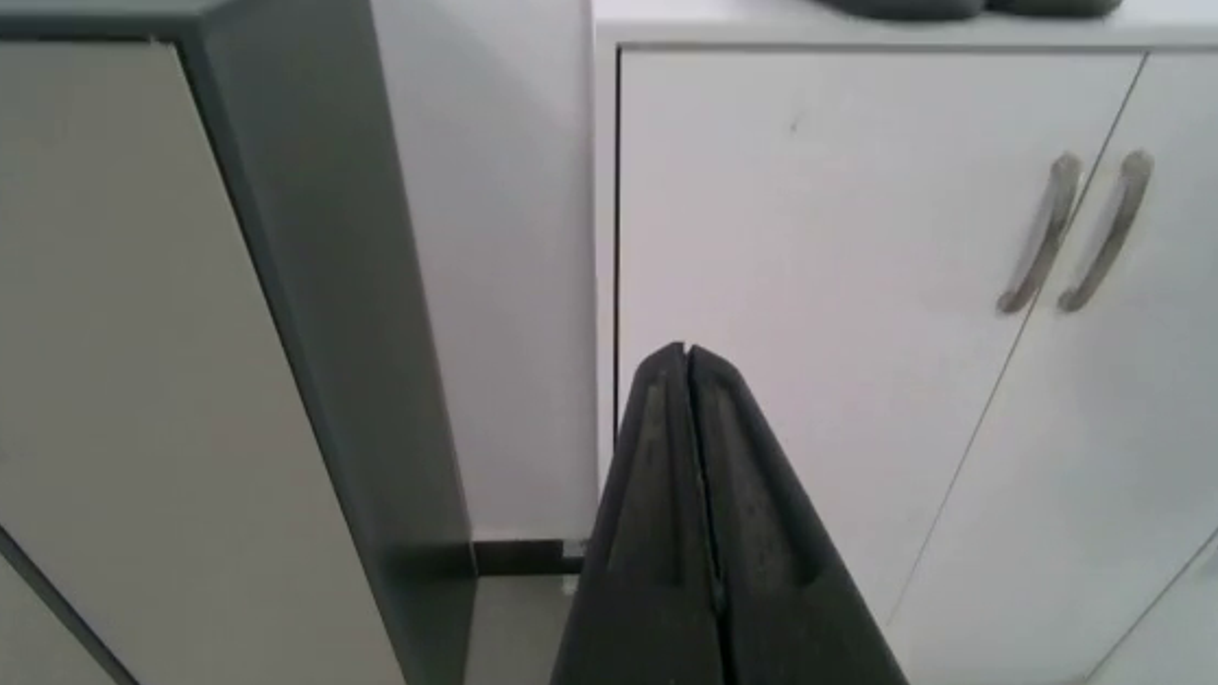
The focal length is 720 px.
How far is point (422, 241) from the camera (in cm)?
57.4
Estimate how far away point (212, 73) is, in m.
0.257
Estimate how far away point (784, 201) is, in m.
0.314
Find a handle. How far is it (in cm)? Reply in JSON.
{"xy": [1064, 173], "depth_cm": 30.9}
